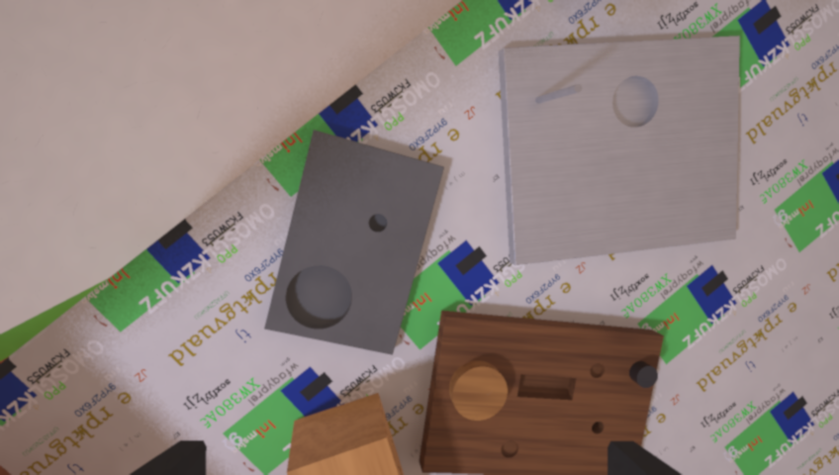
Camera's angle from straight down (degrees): 13
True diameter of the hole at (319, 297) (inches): 1.8
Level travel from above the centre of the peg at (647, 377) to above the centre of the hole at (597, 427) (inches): 2.2
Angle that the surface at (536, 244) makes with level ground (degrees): 0
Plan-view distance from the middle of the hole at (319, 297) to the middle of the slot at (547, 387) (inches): 7.5
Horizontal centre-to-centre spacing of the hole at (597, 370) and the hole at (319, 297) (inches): 8.8
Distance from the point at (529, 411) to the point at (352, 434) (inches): 5.6
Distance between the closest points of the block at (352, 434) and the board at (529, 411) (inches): 0.6
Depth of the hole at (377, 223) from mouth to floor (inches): 0.3
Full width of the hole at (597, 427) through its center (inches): 0.4
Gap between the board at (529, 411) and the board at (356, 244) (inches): 1.2
